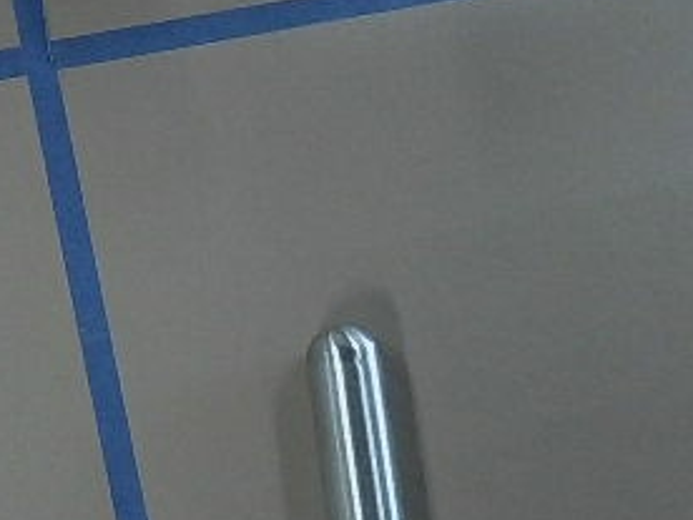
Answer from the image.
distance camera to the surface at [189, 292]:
37.8 cm.
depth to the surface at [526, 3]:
40.9 cm.
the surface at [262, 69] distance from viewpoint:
39.0 cm.
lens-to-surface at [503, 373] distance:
39.5 cm.
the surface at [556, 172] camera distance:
40.5 cm.
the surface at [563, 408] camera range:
39.7 cm.
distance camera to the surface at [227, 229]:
38.2 cm.
